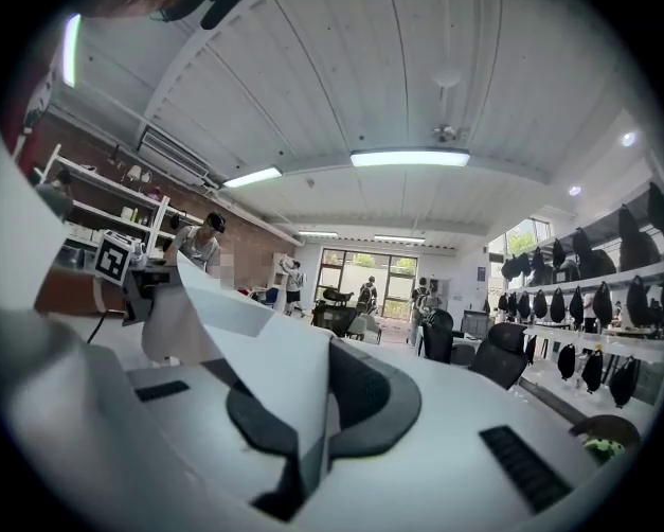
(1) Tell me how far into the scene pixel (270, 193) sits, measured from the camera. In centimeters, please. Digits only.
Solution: 308.5
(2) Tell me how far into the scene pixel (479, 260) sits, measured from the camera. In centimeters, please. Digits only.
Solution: 377.4
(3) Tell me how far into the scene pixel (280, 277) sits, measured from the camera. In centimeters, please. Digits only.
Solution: 534.2
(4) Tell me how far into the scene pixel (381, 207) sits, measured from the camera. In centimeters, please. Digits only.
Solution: 295.0
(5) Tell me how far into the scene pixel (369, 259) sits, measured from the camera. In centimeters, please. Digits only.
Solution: 482.3
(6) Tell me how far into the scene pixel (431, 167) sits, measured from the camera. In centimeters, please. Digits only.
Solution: 166.2
